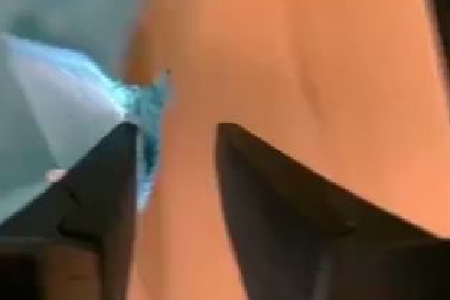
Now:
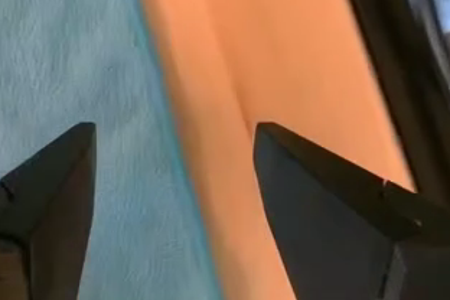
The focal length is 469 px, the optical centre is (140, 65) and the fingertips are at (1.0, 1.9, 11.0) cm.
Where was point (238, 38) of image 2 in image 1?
[305, 10]
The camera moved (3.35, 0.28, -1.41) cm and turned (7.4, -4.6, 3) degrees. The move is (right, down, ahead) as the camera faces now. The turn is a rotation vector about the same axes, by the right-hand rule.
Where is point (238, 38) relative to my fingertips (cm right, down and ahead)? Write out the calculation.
In image 1: (305, 10)
Lens distortion: small
Without the rotation = (305, 10) rotated by (-7.4, 4.6, -3) degrees = (345, 60)
Parallax in x = 345 − 238 = 107 px
Pixels from centre = 345 − 140 = 205 px
Depth = (focal length × move right − pixels from centre × move ahead) ÷ parallax = (469 × 3.35 − 205 × (-1.41)) ÷ 107 = (1571.15 − (-289.05)) ÷ 107 = 1860.2 ÷ 107 = 17.4 cm
Right of the camera = (x − centre x) × depth ÷ focal length = (238 − 140) × 17.4 ÷ 469 = 3.6 cm
Down from the camera = (y − centre y) × depth ÷ focal length = (38 − 65) × 17.4 ÷ 469 = -1.0 cm
Offset = (right, down, depth) − fingertips = (3.6, -1.0, 17.4) − (1.0, 1.9, 11.0) = (2.6, -2.9, 6.4) cm
Between the fingers? no
